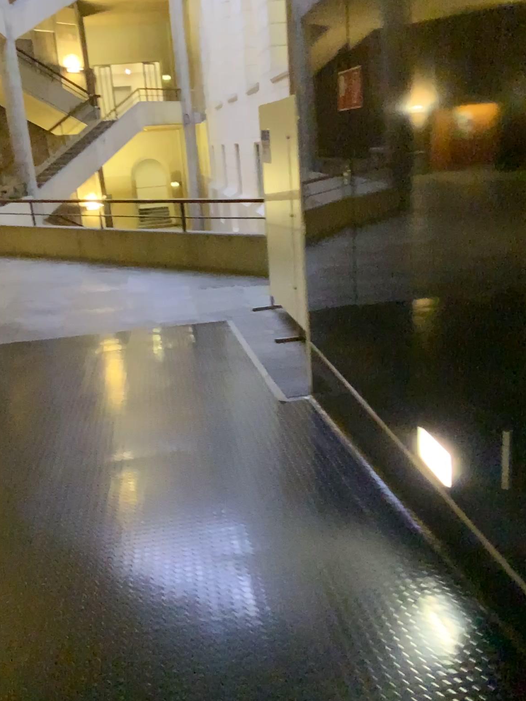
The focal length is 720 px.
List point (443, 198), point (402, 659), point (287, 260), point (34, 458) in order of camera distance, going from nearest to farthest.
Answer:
point (402, 659)
point (443, 198)
point (34, 458)
point (287, 260)

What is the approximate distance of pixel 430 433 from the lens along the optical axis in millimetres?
2424

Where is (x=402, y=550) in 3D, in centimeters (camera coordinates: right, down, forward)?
(48, 68, 248)

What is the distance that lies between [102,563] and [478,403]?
4.55ft

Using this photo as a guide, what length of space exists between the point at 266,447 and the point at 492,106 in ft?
7.00

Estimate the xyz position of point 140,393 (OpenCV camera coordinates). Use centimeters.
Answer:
(-75, 26, 443)

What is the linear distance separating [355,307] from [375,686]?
175 centimetres

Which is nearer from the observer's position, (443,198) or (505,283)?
(505,283)

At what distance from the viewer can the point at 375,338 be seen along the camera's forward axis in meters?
3.03

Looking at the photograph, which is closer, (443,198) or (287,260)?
(443,198)

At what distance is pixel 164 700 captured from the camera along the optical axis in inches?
71.4

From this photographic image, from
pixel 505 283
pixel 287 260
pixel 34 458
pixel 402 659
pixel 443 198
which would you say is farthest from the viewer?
pixel 287 260

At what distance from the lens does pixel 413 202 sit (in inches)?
93.6

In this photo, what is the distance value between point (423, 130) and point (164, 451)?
79.8 inches

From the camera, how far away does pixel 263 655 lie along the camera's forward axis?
1.96 metres

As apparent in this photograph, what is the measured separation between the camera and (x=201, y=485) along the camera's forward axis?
3.13 meters

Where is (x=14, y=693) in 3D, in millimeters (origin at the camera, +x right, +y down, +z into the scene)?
(-648, 893, 1870)

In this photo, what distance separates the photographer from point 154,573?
241cm

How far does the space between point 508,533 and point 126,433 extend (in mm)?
2322

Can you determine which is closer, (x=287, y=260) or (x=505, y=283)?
(x=505, y=283)

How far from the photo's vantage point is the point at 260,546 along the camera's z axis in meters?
2.55

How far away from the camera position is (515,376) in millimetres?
1778

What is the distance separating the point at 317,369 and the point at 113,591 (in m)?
2.02
